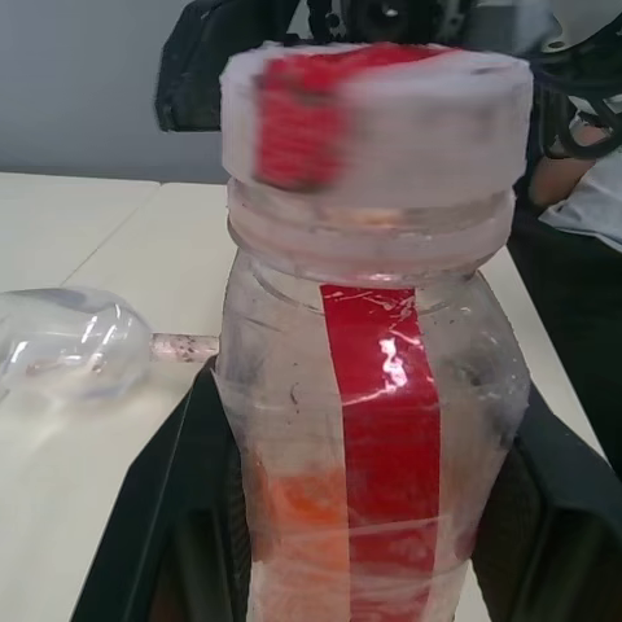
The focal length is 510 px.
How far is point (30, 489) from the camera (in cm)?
24.8
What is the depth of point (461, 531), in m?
0.07
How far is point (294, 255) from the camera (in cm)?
6.0
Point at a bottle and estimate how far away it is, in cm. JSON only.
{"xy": [372, 376], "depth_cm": 5.8}
